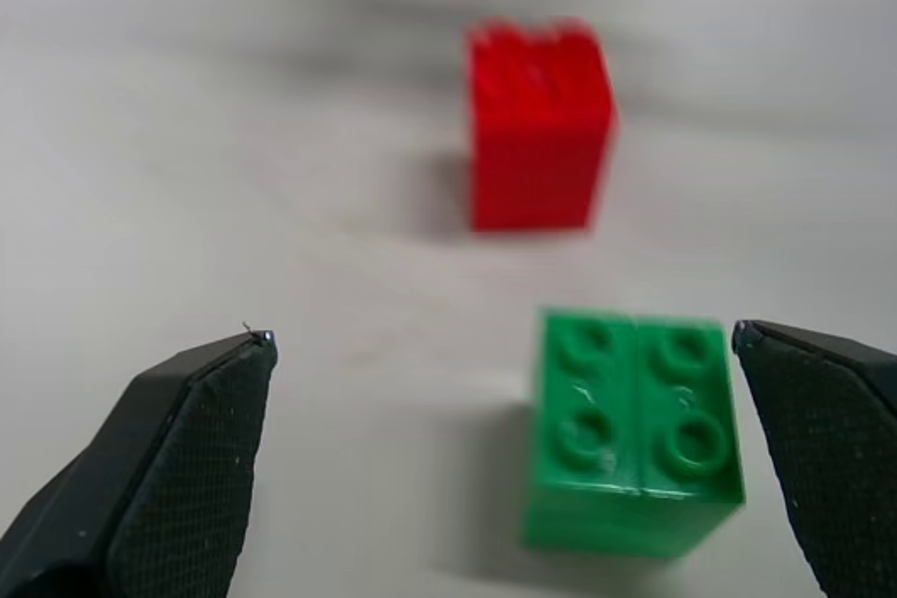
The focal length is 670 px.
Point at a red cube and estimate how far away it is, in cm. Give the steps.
Location: (544, 114)
Endpoints: (541, 31), (544, 228)
Span in the image = sqrt((544 - 541)^2 + (228 - 31)^2) = 197 px
Real span ≈ 4.6 cm
Distance from the camera = focal length * real span / span in the image = 670 * 4.6 / 197 = 15.6 cm
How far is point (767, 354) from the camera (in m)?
0.096
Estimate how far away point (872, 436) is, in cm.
7.0
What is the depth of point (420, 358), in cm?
15.6
